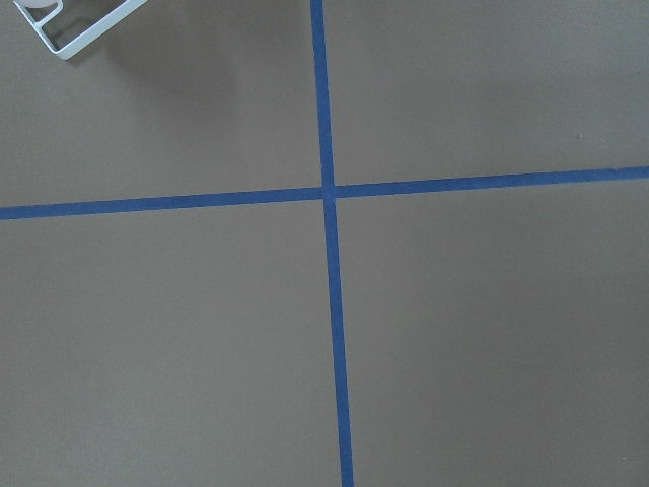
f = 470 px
Find the distance between point [571, 74] and the camera.
(A) 0.648 metres (B) 0.378 metres (C) 0.221 metres
(B) 0.378 metres
How far off is point [371, 365] from whoever took this picture?
(A) 0.265 metres (B) 0.182 metres (C) 0.387 metres
(C) 0.387 metres
Distance of point [435, 60] relative to point [496, 257]?
(A) 0.089 metres (B) 0.166 metres
(B) 0.166 metres
